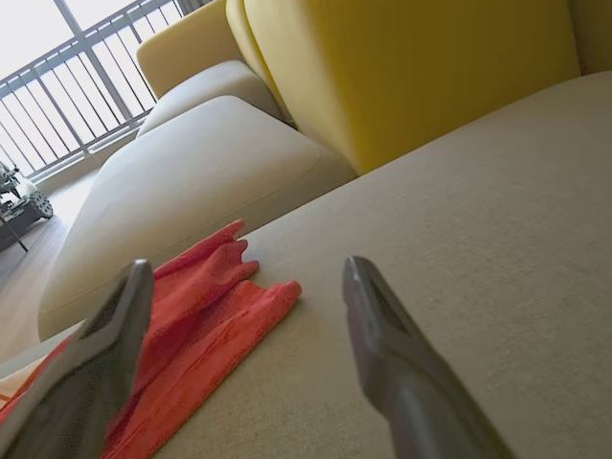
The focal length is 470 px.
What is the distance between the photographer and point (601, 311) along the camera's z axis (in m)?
0.25

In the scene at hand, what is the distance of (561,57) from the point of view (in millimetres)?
647

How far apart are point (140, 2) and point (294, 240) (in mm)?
3751

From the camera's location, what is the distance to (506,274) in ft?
0.96

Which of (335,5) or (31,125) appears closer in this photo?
(335,5)

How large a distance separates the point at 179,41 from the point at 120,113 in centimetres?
137.2

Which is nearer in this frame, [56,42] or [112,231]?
[112,231]

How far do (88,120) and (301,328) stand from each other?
13.203 ft

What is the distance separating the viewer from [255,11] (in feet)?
4.13

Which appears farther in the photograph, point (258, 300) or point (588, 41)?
point (588, 41)

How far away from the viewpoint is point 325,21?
0.62 m

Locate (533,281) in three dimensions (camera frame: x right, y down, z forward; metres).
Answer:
(0.126, 0.029, 0.282)

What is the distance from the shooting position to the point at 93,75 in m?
3.64

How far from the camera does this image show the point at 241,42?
1970 mm

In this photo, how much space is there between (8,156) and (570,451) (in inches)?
169.61

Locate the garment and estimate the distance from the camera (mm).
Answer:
(201,330), 332 mm

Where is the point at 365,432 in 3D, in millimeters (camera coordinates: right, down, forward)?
(28, 100, 237)

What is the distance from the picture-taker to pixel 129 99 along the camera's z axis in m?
3.78
